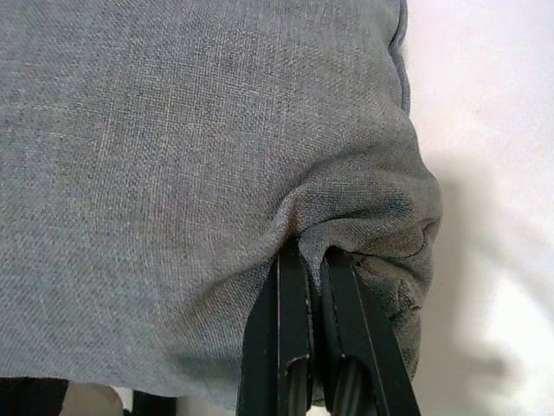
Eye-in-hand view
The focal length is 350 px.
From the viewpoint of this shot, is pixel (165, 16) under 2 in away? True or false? False
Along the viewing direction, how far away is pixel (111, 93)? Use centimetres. Roughly 10.0 cm from the viewpoint.
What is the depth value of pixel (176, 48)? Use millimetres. The camera is 103 mm from pixel (176, 48).
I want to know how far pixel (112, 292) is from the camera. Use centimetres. Estimated at 9.3 cm.
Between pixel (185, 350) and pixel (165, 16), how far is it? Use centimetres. 9.9 cm or so.
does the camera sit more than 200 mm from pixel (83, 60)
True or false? False
